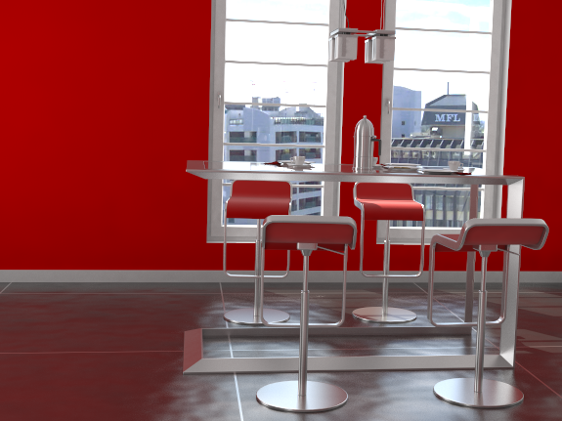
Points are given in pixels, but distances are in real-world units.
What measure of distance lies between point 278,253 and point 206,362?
234cm

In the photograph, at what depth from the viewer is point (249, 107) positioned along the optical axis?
6.60 metres

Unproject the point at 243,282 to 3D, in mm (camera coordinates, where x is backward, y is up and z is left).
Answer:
(-6601, -546, 278)

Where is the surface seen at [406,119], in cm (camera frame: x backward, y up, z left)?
(-673, 71, -98)

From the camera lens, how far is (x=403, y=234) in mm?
6816

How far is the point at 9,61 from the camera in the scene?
6.27 m

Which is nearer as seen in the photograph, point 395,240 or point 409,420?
point 409,420

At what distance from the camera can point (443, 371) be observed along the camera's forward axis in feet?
14.4

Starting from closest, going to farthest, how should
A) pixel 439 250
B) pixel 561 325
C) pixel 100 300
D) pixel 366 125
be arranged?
pixel 439 250 → pixel 366 125 → pixel 561 325 → pixel 100 300

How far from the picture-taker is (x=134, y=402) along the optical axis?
3.86 meters

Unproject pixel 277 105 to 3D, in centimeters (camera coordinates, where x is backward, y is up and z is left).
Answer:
(-662, 80, 3)

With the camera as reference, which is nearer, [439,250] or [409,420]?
[409,420]

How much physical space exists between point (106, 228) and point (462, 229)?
3447mm

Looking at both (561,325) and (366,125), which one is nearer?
(366,125)

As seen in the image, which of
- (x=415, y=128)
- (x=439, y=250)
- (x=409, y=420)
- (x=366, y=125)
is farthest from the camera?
(x=415, y=128)

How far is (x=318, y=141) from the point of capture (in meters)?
6.68

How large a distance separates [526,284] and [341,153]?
1.80 m

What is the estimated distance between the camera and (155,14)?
249 inches

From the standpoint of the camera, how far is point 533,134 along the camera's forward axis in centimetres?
672

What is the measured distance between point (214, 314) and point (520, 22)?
328 cm

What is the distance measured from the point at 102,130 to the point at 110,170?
0.30 m

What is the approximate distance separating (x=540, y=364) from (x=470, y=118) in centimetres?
273

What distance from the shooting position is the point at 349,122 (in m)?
6.56
